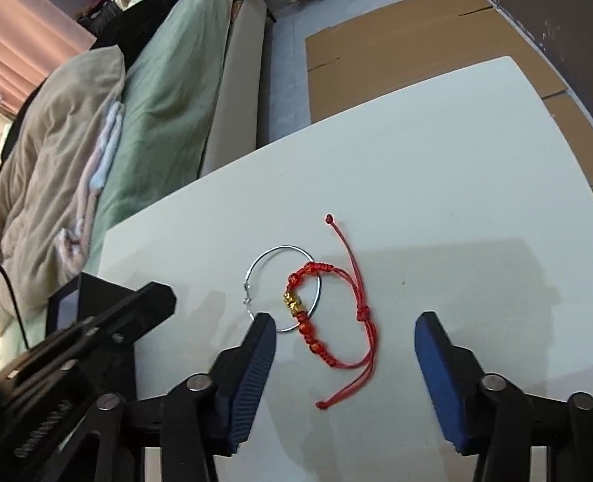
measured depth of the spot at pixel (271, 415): 16.2cm
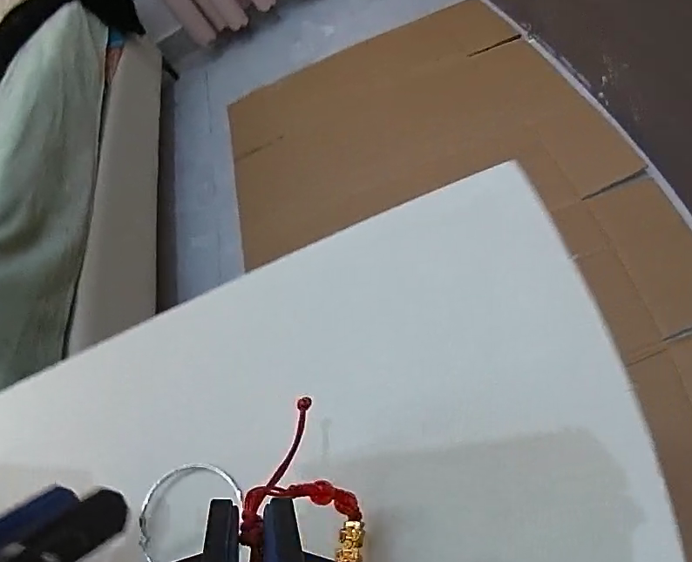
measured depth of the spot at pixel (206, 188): 111.7cm
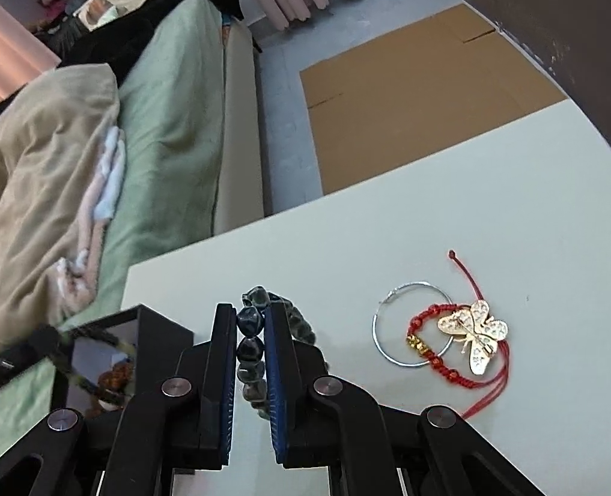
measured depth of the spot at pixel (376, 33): 115.1cm
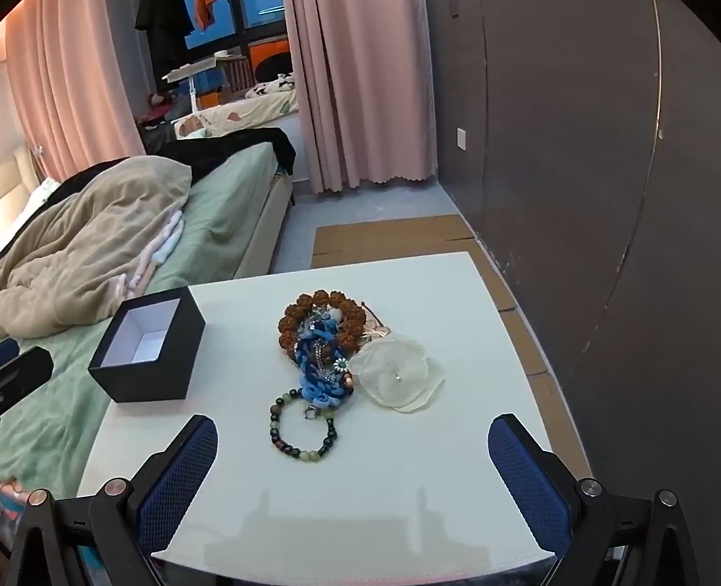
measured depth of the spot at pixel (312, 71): 131.2cm
